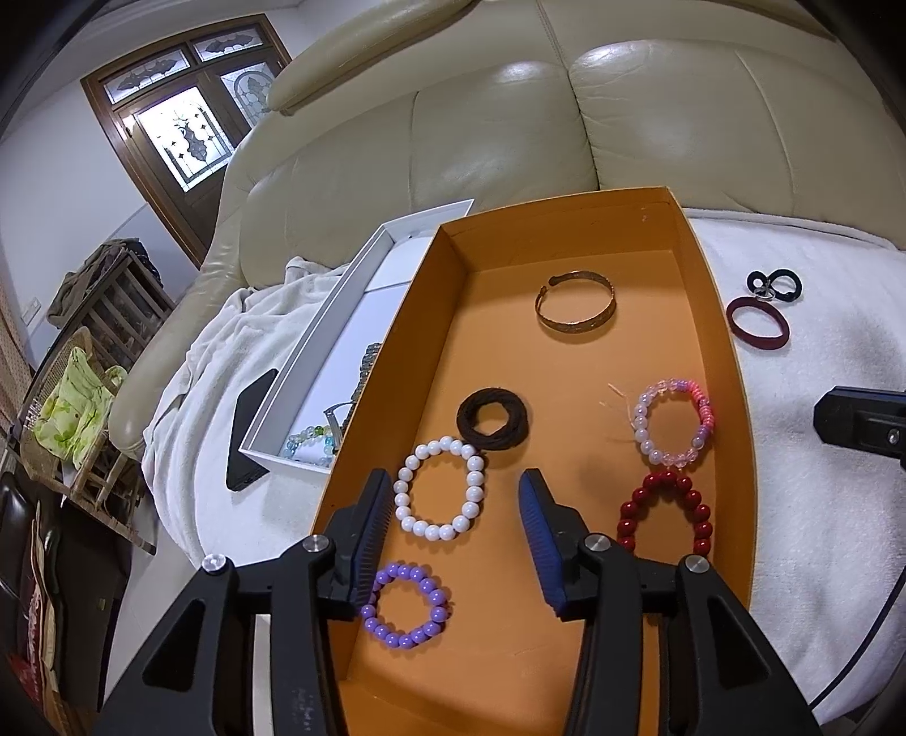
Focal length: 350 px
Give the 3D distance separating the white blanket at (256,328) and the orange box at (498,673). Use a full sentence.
distance from the white blanket at (256,328) to the orange box at (498,673) is roughly 495 mm
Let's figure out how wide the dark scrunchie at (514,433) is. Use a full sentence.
For the dark scrunchie at (514,433), the width is 43 mm.
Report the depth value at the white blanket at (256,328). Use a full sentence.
From the viewpoint of this photo, the white blanket at (256,328) is 442 mm away.
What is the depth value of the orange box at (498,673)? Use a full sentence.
In this image, the depth of the orange box at (498,673) is roughly 130 mm.
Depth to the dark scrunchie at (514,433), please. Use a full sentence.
From where the picture was taken, the dark scrunchie at (514,433) is about 194 mm away.
